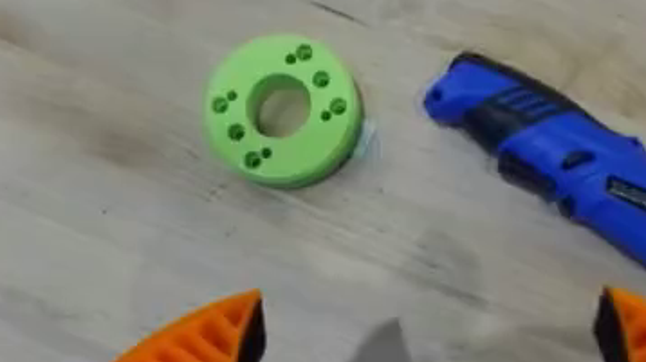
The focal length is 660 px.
breadth of the green holed disc ... 9cm.
Distance (the green holed disc at x=276, y=63, the blue screwdriver at x=578, y=162) ... 18cm.
